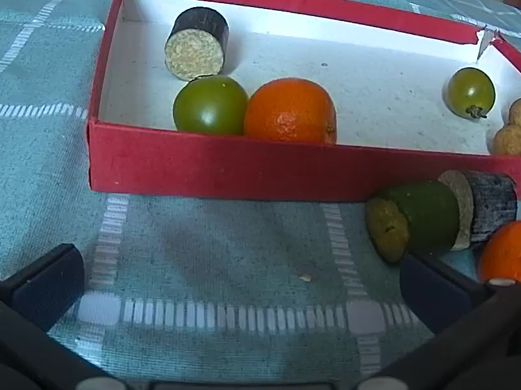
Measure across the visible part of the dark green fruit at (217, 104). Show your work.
Actual size ~ 3.1 cm
Edges: (175, 100), (245, 108)
Apparent size = sqrt((245 - 175)**2 + (108 - 100)**2) = 70 px
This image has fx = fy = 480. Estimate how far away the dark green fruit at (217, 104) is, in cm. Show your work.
Distance = focal length * actual size / apparent size = 480 * 3.1 / 70 = 21.3 cm
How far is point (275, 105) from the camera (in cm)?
19.0
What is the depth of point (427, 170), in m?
0.20
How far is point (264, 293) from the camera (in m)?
0.16
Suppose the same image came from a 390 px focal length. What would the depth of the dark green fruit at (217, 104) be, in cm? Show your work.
Distance = focal length * actual size / apparent size = 390 * 3.1 / 70 = 17.3 cm
